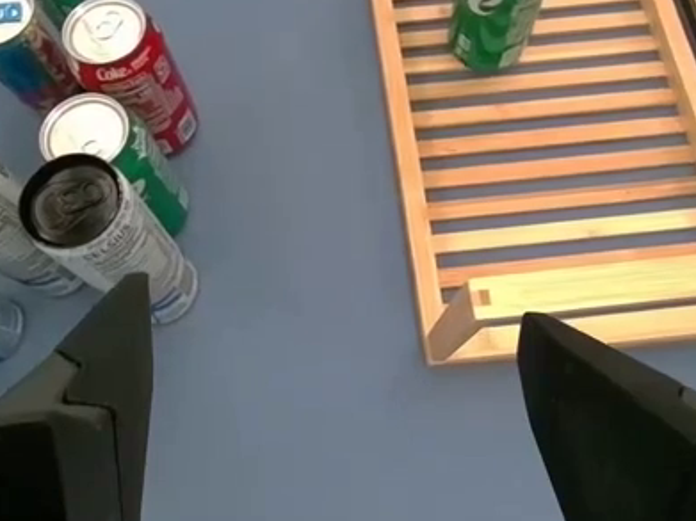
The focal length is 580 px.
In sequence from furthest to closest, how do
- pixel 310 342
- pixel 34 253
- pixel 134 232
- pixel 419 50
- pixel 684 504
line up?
pixel 419 50 > pixel 310 342 > pixel 34 253 > pixel 134 232 > pixel 684 504

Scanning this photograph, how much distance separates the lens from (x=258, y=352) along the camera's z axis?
417mm

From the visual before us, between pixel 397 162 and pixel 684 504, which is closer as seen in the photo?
pixel 684 504

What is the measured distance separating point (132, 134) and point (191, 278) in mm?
119

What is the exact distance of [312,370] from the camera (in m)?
0.413

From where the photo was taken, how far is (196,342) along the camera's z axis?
42.0 centimetres

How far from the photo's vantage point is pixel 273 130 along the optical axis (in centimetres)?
47.4

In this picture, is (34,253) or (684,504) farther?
(34,253)

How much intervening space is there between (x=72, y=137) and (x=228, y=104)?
169 mm

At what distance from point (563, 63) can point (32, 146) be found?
0.451 m

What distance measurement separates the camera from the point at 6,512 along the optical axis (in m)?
0.044

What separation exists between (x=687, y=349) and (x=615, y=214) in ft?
0.357

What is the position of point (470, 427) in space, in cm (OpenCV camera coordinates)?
(8.3, 11.3, 40.1)

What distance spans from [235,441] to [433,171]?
0.249 meters

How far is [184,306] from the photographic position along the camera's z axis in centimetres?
41.9

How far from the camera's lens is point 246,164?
1.523 ft

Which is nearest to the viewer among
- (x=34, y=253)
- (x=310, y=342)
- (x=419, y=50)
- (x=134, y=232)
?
(x=134, y=232)

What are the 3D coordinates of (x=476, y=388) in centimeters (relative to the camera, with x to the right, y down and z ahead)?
(8.9, 8.9, 40.9)

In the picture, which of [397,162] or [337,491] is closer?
[337,491]

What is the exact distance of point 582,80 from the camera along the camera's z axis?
0.480 m

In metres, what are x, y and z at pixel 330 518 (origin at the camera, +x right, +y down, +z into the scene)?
(-0.012, 0.168, 0.383)

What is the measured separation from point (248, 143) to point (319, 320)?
159 millimetres

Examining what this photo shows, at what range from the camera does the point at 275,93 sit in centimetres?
48.5
